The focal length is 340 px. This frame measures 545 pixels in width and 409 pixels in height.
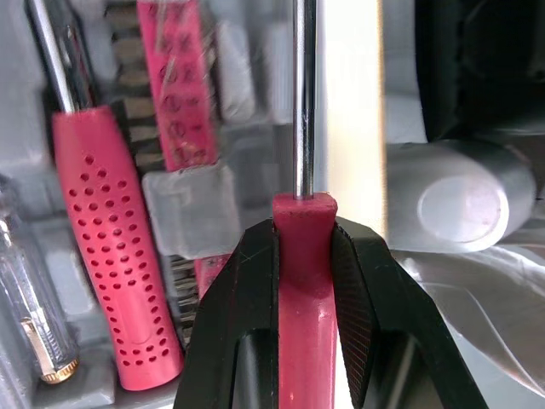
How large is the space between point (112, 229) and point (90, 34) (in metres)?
0.055

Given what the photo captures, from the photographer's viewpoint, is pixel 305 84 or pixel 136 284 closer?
pixel 305 84

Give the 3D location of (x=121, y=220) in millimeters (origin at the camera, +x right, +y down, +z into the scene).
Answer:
(-48, 5, 102)

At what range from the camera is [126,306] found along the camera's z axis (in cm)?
11.1

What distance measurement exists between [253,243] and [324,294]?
2.9cm

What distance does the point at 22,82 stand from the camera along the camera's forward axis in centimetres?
8.7

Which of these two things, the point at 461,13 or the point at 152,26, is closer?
the point at 152,26

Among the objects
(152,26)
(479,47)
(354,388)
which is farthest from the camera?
(479,47)

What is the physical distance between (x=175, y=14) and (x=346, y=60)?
0.064 metres

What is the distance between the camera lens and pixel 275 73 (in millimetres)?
108

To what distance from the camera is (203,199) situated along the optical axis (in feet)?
0.356

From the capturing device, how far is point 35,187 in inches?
3.89

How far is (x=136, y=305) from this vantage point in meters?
0.112

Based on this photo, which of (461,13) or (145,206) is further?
(461,13)

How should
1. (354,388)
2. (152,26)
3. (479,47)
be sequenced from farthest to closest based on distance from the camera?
(479,47) → (152,26) → (354,388)

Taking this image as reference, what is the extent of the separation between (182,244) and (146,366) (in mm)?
49

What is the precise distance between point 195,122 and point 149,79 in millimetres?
18

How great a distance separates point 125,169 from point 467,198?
23.8 cm

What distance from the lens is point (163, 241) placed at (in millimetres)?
112

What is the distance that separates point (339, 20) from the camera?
0.394 ft

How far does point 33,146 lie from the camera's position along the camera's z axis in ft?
0.304

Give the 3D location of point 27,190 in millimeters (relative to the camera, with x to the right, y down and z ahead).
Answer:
(-74, -4, 98)

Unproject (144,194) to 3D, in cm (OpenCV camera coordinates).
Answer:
(-4.3, -0.3, 10.8)
